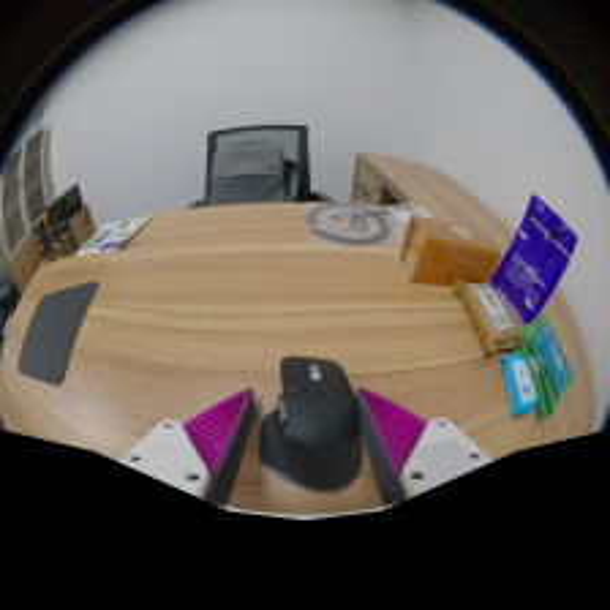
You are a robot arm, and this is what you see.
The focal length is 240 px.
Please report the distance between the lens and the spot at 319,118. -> 112.9 cm.
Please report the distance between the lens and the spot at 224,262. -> 33.2 cm.
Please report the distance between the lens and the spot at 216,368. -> 21.8 cm.
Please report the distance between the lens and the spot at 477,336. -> 25.5 cm.
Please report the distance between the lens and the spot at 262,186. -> 77.3 cm.
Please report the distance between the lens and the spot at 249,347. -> 23.8 cm.
